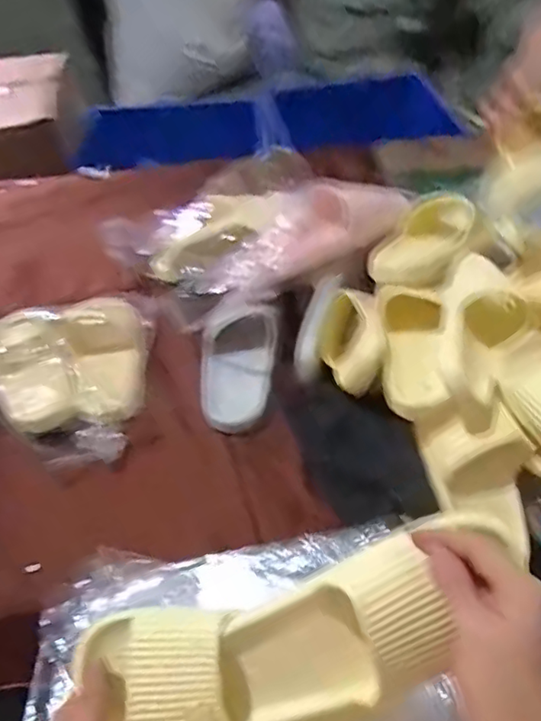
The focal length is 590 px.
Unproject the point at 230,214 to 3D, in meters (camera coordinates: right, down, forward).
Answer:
(-0.051, -0.211, 1.014)

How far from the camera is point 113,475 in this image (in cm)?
83.6

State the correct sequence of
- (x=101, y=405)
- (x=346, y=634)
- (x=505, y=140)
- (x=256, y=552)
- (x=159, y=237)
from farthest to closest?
(x=159, y=237), (x=101, y=405), (x=505, y=140), (x=256, y=552), (x=346, y=634)

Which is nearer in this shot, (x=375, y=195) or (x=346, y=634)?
(x=346, y=634)

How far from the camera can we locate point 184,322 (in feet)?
3.03

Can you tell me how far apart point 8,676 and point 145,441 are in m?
0.35

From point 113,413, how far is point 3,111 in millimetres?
1301

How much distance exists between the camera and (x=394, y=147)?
1.30 m

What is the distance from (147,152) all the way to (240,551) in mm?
1862

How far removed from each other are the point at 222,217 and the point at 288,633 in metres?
0.76

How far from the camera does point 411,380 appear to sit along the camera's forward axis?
0.69 metres

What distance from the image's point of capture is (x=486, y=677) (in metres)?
0.28

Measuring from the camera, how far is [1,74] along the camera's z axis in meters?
2.06

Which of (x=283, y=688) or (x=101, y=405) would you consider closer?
(x=283, y=688)

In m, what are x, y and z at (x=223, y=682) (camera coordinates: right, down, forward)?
(-0.034, 0.229, 0.389)

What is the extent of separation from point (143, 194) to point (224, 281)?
0.53 metres

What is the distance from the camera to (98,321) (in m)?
0.98

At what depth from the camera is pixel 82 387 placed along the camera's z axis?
2.880ft

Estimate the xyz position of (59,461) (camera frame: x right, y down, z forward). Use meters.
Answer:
(-0.275, 0.145, 0.828)

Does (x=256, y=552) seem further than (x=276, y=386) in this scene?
No

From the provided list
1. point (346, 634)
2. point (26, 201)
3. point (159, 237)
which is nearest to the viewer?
point (346, 634)

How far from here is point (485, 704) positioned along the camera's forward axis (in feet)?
0.89

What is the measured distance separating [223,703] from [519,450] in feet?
1.38
